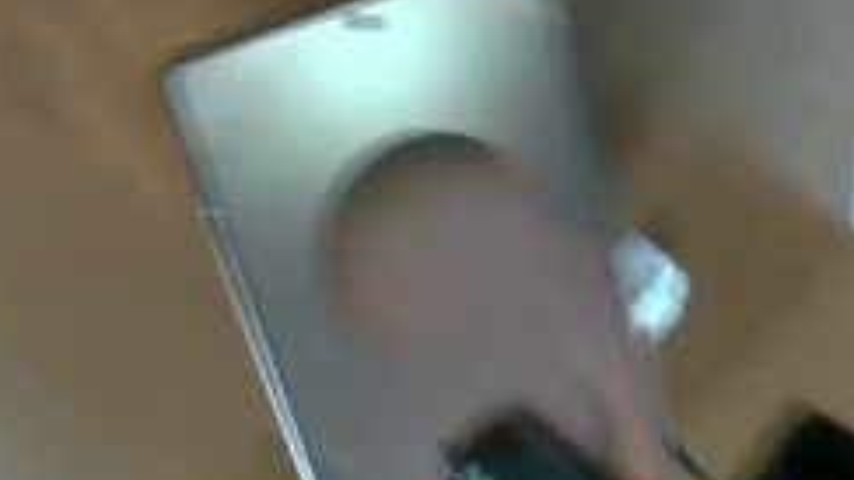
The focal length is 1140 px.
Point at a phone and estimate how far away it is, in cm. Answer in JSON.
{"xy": [383, 120], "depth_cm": 21.3}
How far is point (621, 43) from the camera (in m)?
0.471
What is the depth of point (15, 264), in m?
0.304
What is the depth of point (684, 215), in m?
0.662
